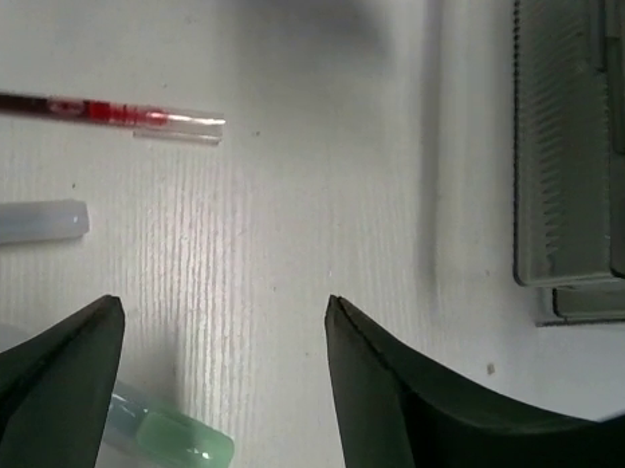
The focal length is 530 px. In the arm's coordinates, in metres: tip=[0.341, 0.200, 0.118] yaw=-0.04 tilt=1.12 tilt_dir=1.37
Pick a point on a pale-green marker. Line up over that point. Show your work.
Pale-green marker: pixel (172, 443)
Going straight down, the gripper lands at: (159, 330)
Offset right in the picture ≈ 0.007 m
Offset up in the picture ≈ -0.050 m
Picture right, in the arm's axes = (cos(yaw), sin(yaw)) = (cos(-0.04), sin(-0.04)) = (0.999, -0.040)
Picture up, in the arm's axes = (-sin(yaw), cos(yaw)) = (0.040, 0.999)
Move = offset right * picture right + offset up * picture up = 0.007 * (0.999, -0.040) + (-0.050) * (0.040, 0.999) = (0.005, -0.050) m
Target = tip + move = (0.341, 0.200) + (0.005, -0.050) = (0.346, 0.150) m
Length of the move = sqrt(0.005^2 + (-0.050)^2) = 0.050 m
Lined up before moving (within 0.02 m)? 0.050 >= 0.02, so no
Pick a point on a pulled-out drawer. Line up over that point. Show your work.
Pulled-out drawer: pixel (588, 124)
Going straight down, the gripper lands at: (159, 330)
Offset right in the picture ≈ 0.200 m
Offset up in the picture ≈ 0.105 m
Picture right, in the arm's axes = (cos(yaw), sin(yaw)) = (cos(-0.04), sin(-0.04)) = (0.999, -0.040)
Picture up, in the arm's axes = (-sin(yaw), cos(yaw)) = (0.040, 0.999)
Move = offset right * picture right + offset up * picture up = 0.200 * (0.999, -0.040) + 0.105 * (0.040, 0.999) = (0.204, 0.097) m
Target = tip + move = (0.341, 0.200) + (0.204, 0.097) = (0.545, 0.297) m
Length of the move = sqrt(0.204^2 + 0.097^2) = 0.226 m
Lined up before moving (within 0.02 m)? 0.226 >= 0.02, so no
